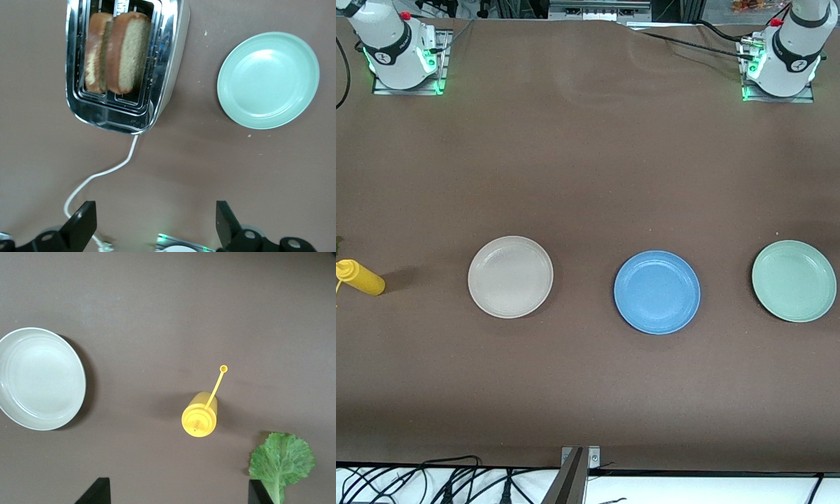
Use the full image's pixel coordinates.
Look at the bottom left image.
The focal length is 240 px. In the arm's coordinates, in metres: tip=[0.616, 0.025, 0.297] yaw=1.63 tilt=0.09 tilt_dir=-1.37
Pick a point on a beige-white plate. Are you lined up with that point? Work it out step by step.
Beige-white plate: pixel (40, 378)
Where the gripper would land: (197, 430)
Error right in the image ≈ -0.330 m
Error up in the image ≈ 0.063 m
Image right, in the arm's axes = (cos(yaw), sin(yaw)) = (cos(1.63), sin(1.63)) = (-0.059, 0.998)
Image up, in the arm's axes = (-sin(yaw), cos(yaw)) = (-0.998, -0.059)
Move = error right × image right + error up × image up = -0.330 × (-0.059, 0.998) + 0.063 × (-0.998, -0.059) = (-0.043, -0.333) m
Target = tip + move = (0.616, 0.025) + (-0.043, -0.333) = (0.573, -0.308) m
Length of the move = √((-0.043)² + (-0.333)²) = 0.336 m
Lined up (within 0.02 m)? 0.336 ≥ 0.02, so no
